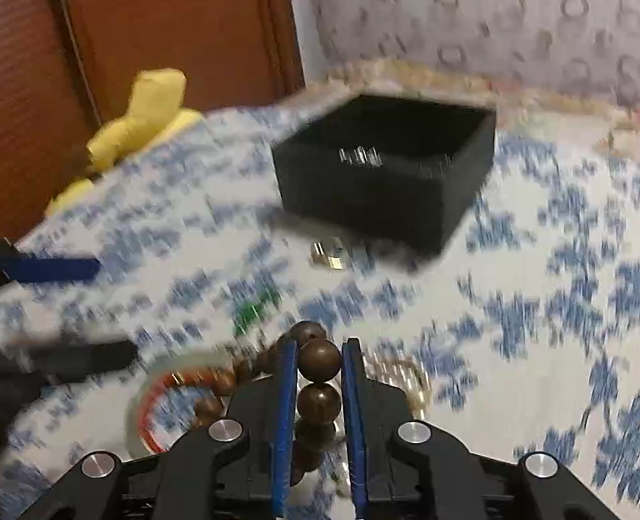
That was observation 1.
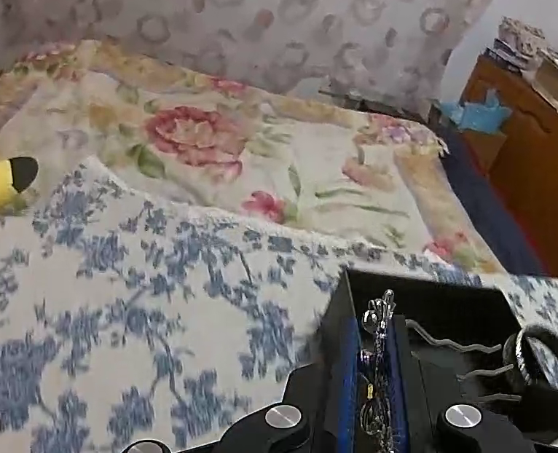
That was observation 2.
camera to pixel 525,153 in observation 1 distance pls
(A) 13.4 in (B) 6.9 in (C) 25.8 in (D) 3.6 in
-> A
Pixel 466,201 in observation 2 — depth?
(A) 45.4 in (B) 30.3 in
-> A
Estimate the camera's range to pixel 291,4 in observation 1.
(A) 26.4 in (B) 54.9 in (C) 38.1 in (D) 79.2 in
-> D
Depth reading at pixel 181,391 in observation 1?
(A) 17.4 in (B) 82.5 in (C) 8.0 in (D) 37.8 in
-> C
